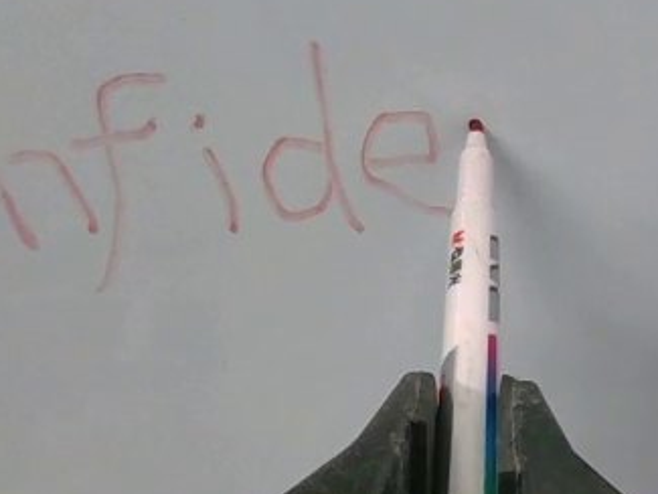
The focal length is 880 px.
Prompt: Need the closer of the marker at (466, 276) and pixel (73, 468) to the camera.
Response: the marker at (466, 276)

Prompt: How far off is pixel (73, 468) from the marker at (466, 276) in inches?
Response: 5.9 inches

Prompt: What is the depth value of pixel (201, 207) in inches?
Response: 8.6 inches

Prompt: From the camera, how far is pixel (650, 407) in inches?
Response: 9.9 inches

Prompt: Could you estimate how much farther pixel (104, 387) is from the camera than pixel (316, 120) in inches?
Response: 1.6 inches

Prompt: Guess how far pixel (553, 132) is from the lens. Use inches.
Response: 8.2 inches

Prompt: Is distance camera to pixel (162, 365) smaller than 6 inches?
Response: no

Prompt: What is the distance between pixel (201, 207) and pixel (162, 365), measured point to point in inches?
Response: 1.9 inches

